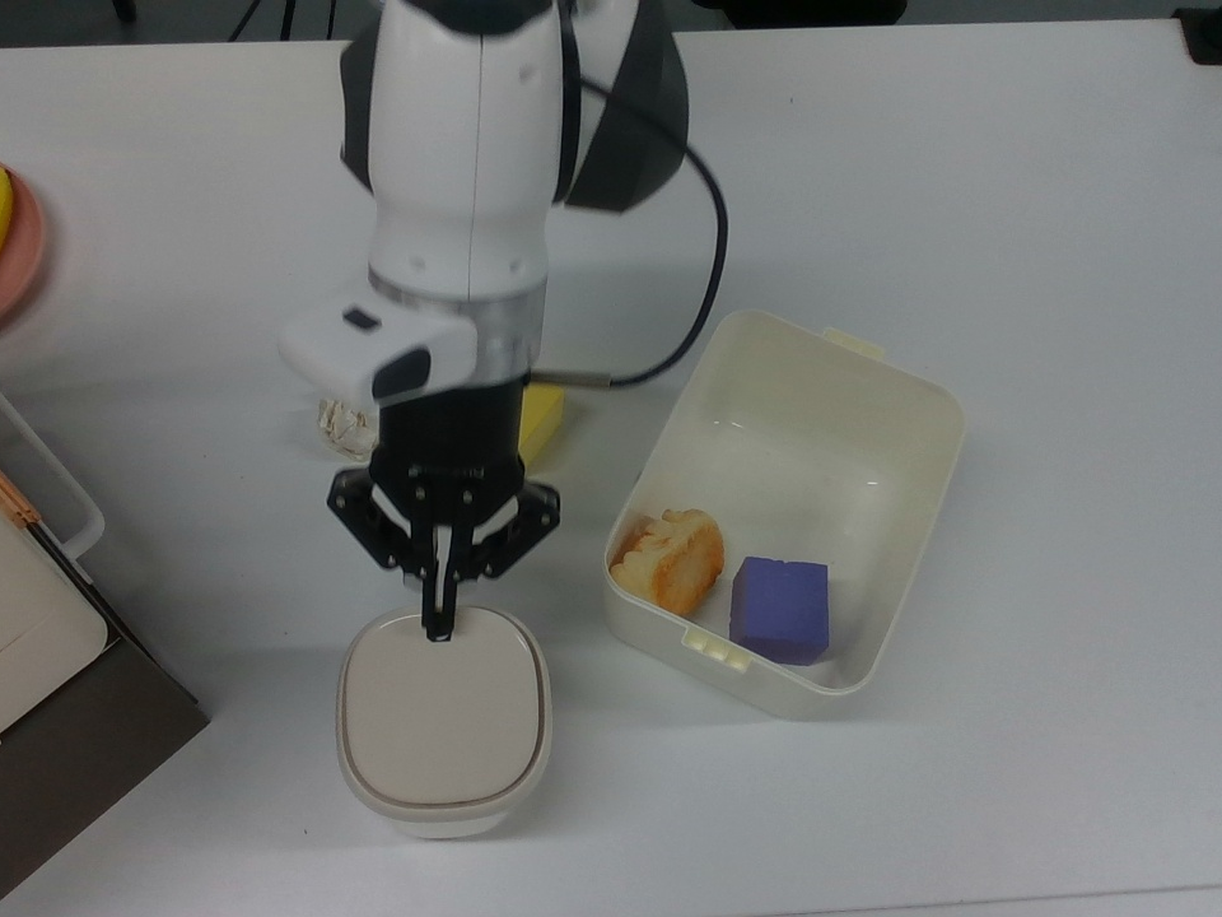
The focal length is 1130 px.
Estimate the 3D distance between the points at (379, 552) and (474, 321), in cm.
17.1
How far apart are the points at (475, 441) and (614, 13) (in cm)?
22.9
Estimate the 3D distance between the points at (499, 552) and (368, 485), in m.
0.081
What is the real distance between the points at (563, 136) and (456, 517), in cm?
20.6
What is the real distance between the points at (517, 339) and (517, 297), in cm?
2.3
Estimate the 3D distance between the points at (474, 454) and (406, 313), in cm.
8.8
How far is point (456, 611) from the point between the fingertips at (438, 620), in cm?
1.8
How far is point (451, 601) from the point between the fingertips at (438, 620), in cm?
2.7
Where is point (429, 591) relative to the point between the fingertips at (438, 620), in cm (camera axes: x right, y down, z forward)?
-0.3, -2.0, -2.6
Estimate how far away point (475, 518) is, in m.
0.612
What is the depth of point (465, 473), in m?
0.576
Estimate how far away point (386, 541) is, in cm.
63.2
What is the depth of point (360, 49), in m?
0.549
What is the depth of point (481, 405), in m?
0.558
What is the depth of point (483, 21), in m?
0.463
